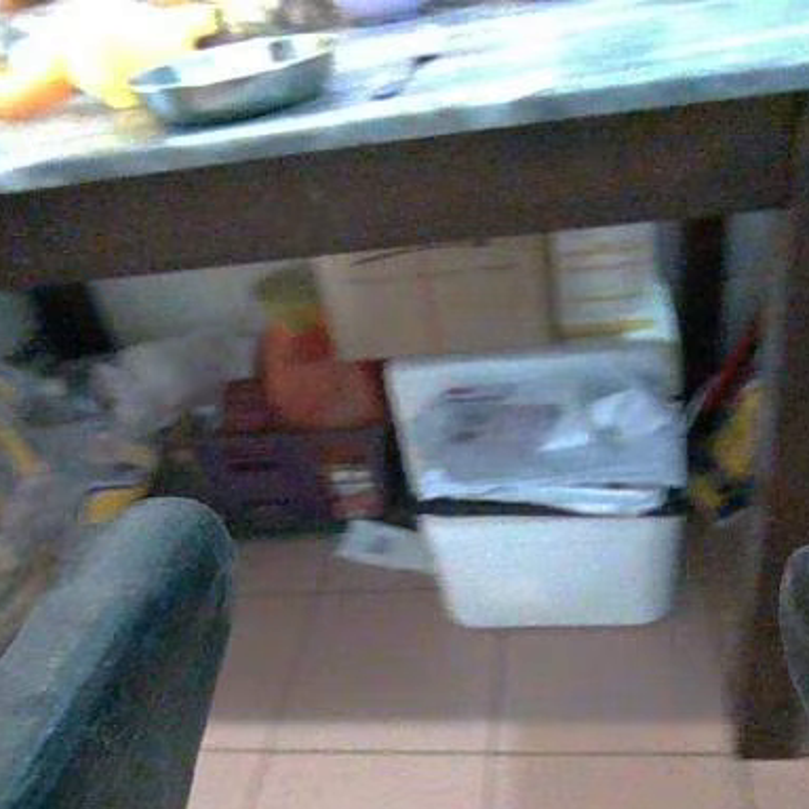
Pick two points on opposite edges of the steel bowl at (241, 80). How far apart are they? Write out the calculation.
Real span ~ 12.9 cm
Edges: (141, 101), (331, 63)
Apparent span = sqrt((331 - 141)**2 + (101 - 63)**2) = 194 px
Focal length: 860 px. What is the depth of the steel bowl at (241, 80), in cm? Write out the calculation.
Distance = focal length * real span / apparent span = 860 * 12.9 / 194 = 57.2 cm
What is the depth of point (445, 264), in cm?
106.8
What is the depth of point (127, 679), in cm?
6.9
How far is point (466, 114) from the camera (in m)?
0.518
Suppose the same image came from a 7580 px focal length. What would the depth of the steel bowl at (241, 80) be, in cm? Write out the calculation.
Distance = focal length * real span / apparent span = 7580 * 12.9 / 194 = 504.0 cm
